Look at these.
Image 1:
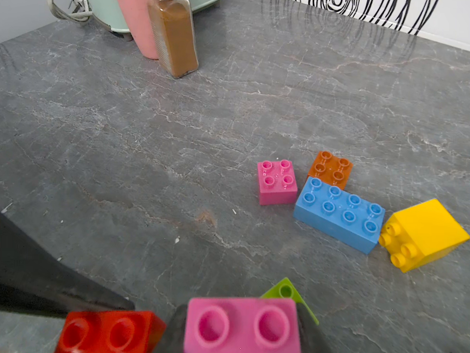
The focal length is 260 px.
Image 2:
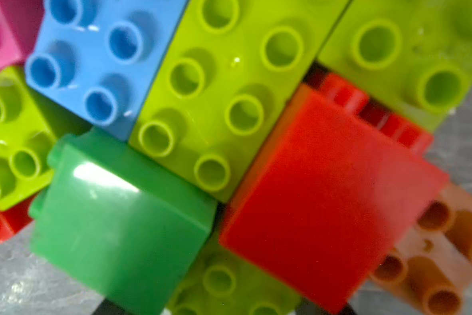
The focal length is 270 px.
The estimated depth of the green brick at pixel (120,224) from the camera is 6.3 cm.
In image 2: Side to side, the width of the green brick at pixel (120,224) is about 3.8 cm.
